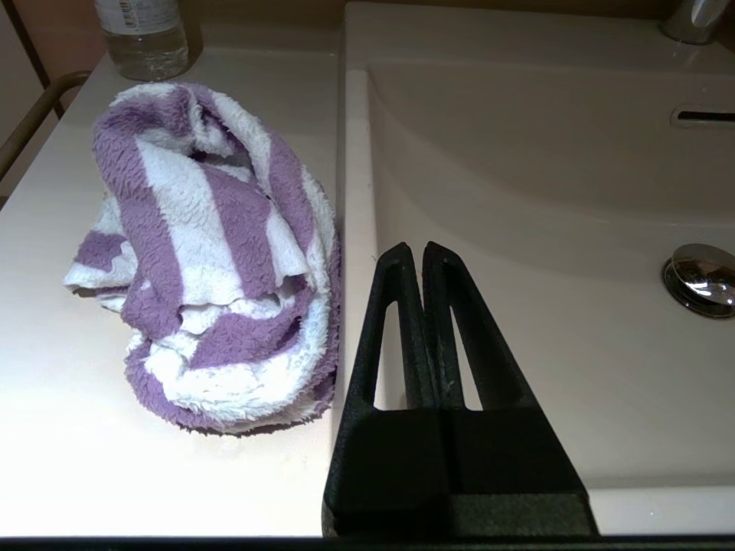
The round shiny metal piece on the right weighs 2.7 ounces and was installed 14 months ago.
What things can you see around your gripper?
I can see a crumpled towel, a clear bottle, a white counter, and a sink with a metal drain stopper and part of a faucet.
Pixel <638, 266> and the purple-and-white striped towel seen at <207, 253>: which one is nearer to the camera? Reply in plain English.
Closer: the purple-and-white striped towel seen at <207, 253>
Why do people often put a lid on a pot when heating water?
A lid traps heat and steam, so the water boils sooner.
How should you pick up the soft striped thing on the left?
Pinch a raised fold firmly and lift it slowly, since it is soft and may unfold.
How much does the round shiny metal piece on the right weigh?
It weighs 2.7 ounces.
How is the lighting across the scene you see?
Uneven, brightest at lower left.
For this photo, is pixel <83, 497> or pixel <507, 303> closer to the camera? Reply in plain English.
That's pixel <83, 497>.
